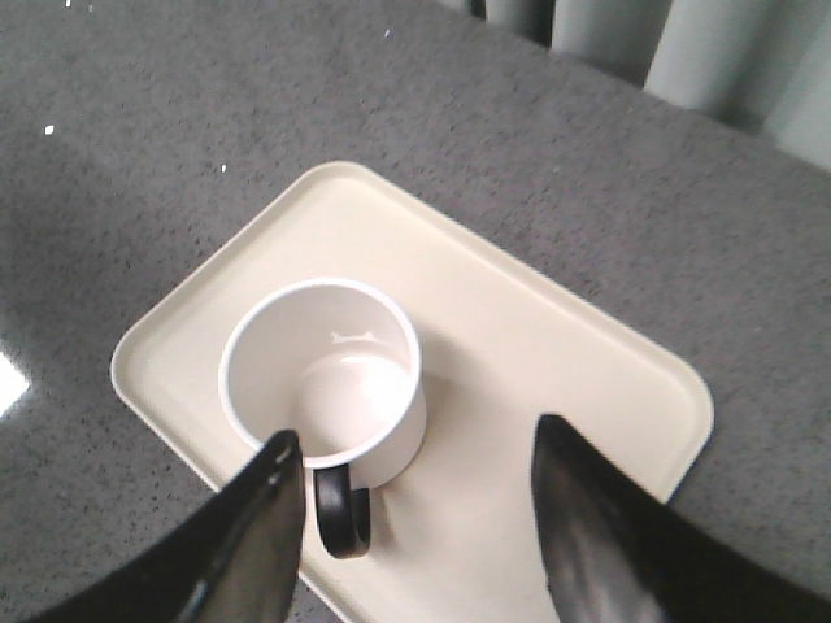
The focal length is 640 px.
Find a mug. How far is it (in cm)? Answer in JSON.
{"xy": [321, 362], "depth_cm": 38.8}
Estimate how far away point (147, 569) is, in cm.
7.2
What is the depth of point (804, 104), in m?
0.433
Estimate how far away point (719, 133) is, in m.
0.452
